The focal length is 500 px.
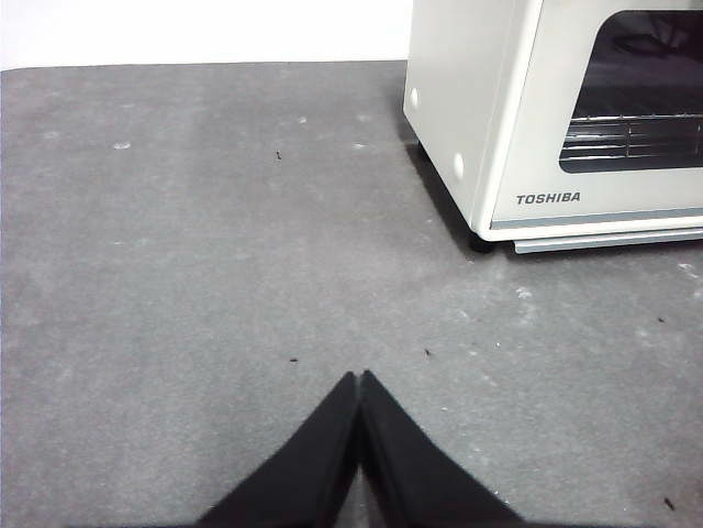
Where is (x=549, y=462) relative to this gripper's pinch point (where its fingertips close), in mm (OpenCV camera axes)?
(85, 60, 103)

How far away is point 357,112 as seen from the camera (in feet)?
1.805

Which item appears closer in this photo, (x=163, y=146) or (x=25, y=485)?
(x=25, y=485)

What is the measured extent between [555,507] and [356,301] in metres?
0.150

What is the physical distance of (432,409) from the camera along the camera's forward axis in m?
0.247

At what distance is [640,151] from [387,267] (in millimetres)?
170

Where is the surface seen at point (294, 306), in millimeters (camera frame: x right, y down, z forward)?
(-39, 25, 303)

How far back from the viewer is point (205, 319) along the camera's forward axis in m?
0.291

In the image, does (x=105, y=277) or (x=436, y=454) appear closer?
(x=436, y=454)

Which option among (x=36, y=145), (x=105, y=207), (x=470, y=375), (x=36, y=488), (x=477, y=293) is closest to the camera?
(x=36, y=488)

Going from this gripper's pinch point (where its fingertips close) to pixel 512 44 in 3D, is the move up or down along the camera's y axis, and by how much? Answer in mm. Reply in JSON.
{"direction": "up", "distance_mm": 139}

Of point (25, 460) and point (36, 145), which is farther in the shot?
point (36, 145)

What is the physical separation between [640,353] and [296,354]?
192mm

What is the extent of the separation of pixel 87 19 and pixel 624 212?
0.646 metres

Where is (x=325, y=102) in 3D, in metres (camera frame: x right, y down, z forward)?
(-0.039, -0.185, 0.571)

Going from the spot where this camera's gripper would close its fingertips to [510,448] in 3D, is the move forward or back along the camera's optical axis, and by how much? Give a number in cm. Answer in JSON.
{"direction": "forward", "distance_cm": 10.8}

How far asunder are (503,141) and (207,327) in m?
0.197

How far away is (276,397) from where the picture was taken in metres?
0.250

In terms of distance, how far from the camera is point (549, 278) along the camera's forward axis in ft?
1.084

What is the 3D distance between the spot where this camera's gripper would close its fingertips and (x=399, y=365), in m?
0.148

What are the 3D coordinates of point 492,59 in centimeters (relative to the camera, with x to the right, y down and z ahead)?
(7.2, -11.1, 27.2)

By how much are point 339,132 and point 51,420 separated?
36.5cm

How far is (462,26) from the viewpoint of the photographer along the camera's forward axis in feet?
1.016

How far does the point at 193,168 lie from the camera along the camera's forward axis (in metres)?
0.436

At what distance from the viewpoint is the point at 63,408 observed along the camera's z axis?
0.241m

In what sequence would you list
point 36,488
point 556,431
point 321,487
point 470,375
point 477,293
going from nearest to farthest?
point 321,487, point 36,488, point 556,431, point 470,375, point 477,293

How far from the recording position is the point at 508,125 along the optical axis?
270 mm
